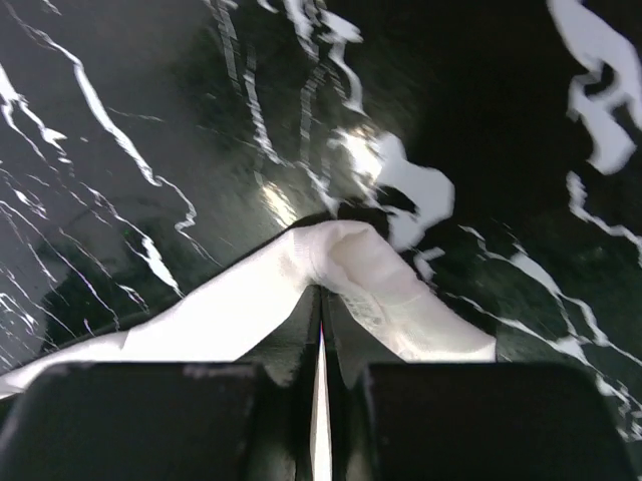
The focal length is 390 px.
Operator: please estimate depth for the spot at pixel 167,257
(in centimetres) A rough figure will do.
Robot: 18cm
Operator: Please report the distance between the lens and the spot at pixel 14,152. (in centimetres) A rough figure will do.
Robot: 18cm
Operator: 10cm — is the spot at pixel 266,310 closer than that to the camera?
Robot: no
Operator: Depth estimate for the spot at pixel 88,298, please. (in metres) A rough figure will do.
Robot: 0.23m
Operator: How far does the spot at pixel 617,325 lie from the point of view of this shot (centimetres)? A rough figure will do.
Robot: 11cm
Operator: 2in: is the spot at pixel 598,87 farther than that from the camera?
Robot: yes
